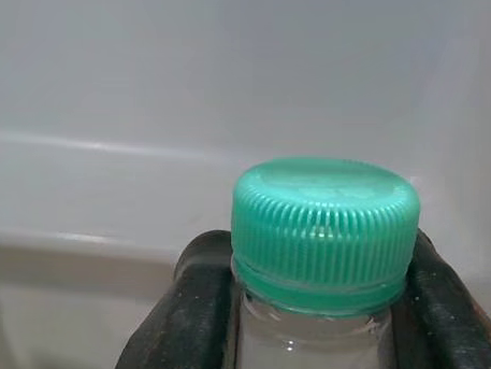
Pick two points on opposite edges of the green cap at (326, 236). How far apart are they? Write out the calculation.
Real span: about 3.0 cm
Opposite edges: (232, 229), (413, 244)
Span in pixels = sqrt((413 - 232)^2 + (244 - 229)^2) = 182 px
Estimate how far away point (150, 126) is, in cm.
18.8
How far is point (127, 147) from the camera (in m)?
0.191
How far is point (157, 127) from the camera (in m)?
0.188
